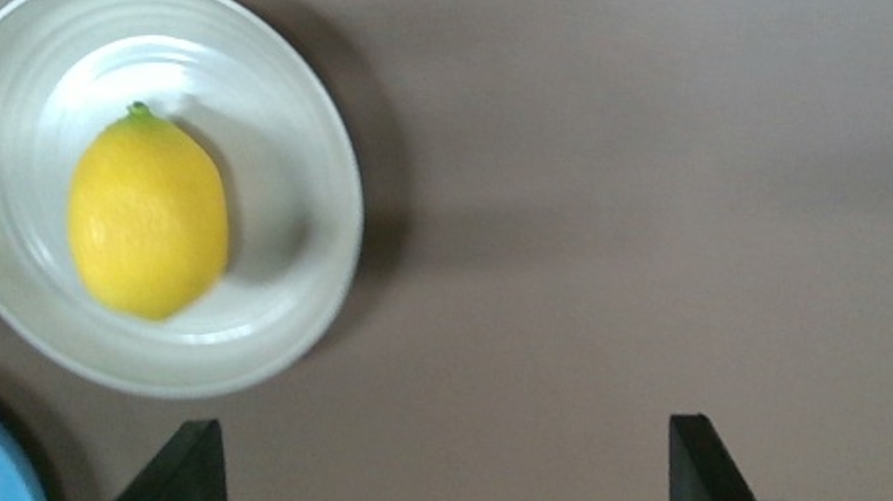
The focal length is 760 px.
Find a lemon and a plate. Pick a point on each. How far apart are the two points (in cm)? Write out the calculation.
Lemon: pixel (151, 214), depth: about 30.7 cm
Plate: pixel (288, 122), depth: about 34.9 cm
Gap across the image: about 5.9 cm
Depth gap = 34.9 - 30.7 = 4.2 cm
Total distance = sqrt(gap across the image^2 + depth gap^2) = sqrt(5.9^2 + 4.2^2) = 7.2 cm
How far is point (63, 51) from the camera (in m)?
0.352
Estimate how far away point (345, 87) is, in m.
0.358
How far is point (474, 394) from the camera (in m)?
0.390
